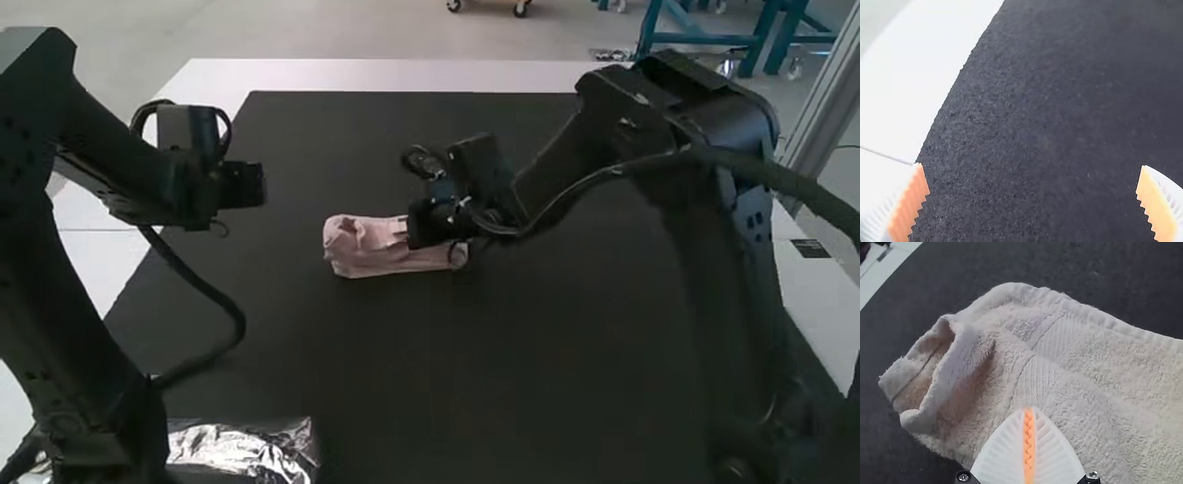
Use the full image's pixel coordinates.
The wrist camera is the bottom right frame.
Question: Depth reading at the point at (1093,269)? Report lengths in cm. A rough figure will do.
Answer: 23

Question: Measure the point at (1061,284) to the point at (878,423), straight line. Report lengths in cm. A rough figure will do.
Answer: 22

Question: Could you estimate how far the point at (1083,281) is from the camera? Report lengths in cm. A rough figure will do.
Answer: 22

